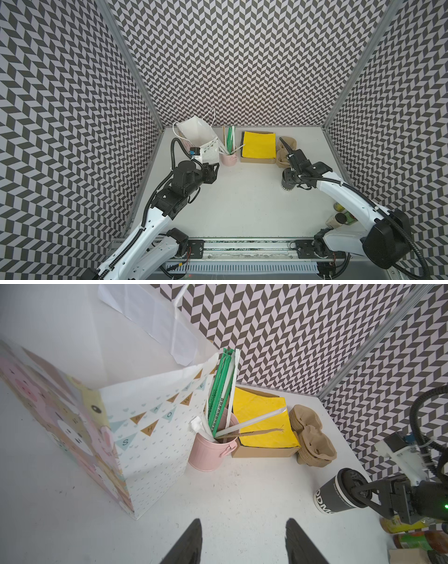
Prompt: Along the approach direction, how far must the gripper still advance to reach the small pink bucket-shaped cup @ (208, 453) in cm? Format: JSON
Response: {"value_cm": 20.8}

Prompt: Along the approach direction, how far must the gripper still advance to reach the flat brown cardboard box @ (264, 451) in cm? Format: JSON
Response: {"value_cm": 31.7}

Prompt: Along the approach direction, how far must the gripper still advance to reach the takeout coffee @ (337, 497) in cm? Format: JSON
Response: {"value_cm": 21.6}

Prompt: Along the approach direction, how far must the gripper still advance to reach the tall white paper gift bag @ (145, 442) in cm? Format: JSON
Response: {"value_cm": 6.6}

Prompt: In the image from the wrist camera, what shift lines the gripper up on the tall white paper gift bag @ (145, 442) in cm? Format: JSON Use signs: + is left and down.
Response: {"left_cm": 8.6, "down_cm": -2.0}

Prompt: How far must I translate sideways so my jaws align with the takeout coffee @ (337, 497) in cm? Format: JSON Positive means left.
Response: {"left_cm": -23.4}

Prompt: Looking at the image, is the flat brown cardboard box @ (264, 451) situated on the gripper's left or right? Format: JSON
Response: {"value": "right"}

